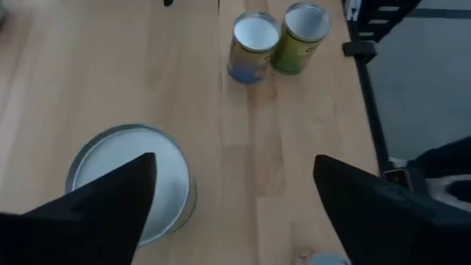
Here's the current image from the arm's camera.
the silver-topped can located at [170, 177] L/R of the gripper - Left
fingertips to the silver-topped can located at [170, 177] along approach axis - 3.3cm
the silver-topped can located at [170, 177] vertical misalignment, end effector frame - 2.4cm down
